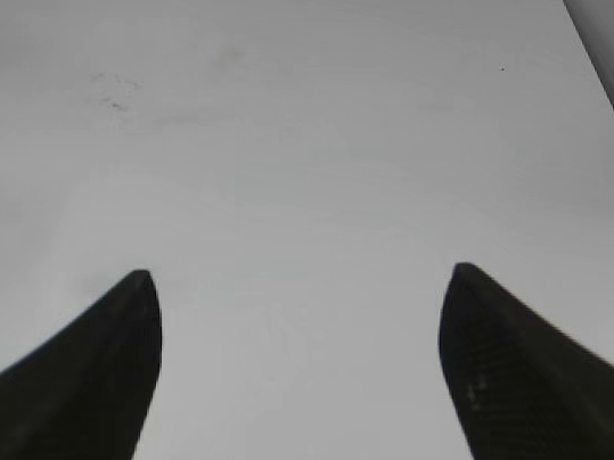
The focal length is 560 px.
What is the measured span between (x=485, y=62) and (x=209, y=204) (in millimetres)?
275

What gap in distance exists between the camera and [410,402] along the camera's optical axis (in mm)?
320

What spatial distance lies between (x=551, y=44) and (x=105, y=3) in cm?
40.5

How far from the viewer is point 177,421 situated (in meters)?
0.31

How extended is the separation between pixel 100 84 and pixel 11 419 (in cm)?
41.6

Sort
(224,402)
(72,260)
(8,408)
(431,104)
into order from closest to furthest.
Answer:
(8,408)
(224,402)
(72,260)
(431,104)

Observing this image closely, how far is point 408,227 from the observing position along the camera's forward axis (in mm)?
383

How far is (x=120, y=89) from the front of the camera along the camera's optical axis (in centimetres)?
44.0

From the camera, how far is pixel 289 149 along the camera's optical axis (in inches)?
16.35

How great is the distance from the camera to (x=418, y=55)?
1.579ft

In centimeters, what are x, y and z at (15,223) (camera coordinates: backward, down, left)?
(-36.8, -0.4, 19.0)

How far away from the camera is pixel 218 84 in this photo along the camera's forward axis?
0.45 meters

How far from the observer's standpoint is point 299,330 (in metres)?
0.34

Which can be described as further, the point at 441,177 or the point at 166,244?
the point at 441,177

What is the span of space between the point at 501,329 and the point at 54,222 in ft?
1.12

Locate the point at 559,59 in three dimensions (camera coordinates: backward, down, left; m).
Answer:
(-0.487, -0.150, -0.223)

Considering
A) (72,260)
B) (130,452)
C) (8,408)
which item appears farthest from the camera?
(72,260)

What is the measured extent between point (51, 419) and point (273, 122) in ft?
1.23

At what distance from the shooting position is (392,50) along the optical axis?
48.3 centimetres

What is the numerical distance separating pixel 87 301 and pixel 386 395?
0.18m

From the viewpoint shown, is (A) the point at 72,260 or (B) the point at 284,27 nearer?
(A) the point at 72,260

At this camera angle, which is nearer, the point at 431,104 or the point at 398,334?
the point at 398,334

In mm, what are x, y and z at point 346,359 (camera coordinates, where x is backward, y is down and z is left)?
(-331, 75, -23)
